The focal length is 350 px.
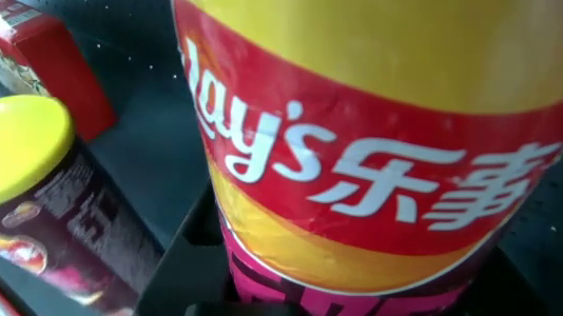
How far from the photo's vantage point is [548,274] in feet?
0.97

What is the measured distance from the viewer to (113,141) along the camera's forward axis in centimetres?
49.3

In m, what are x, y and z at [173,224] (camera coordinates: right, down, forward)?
(-0.119, 0.074, 0.387)

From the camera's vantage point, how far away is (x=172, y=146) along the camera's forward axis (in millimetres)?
473

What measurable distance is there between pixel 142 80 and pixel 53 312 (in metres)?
0.33

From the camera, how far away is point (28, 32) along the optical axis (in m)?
0.39

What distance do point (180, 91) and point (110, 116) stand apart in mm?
109

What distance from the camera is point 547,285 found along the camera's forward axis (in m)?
0.30

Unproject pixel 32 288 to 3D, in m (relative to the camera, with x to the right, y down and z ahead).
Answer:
(-0.249, 0.130, 0.355)

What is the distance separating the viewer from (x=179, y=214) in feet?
1.30

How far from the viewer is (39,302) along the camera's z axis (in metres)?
0.34

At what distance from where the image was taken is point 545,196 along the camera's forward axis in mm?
259

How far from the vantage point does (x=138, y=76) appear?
0.53 metres

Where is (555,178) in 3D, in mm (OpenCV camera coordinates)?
(204, 15, 246)
